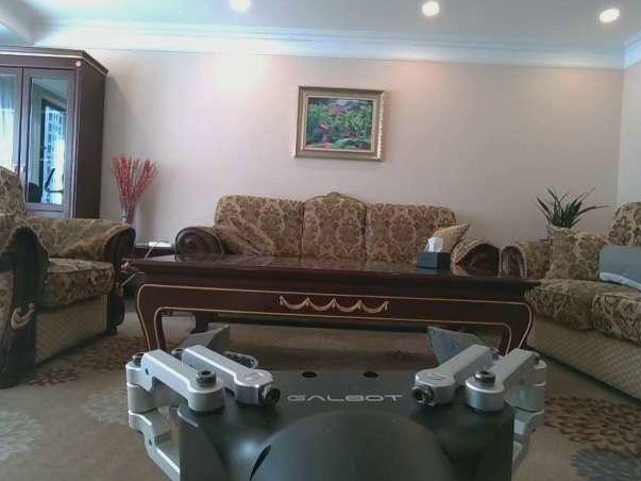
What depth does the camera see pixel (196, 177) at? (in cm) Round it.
379 centimetres.
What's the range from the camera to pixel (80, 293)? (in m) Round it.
1.91 metres.
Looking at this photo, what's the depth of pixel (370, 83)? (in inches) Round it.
150 inches.
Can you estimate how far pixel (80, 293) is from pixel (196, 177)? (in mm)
2057 millimetres.
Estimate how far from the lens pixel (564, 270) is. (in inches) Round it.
96 inches.
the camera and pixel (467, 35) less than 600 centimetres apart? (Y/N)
Y.
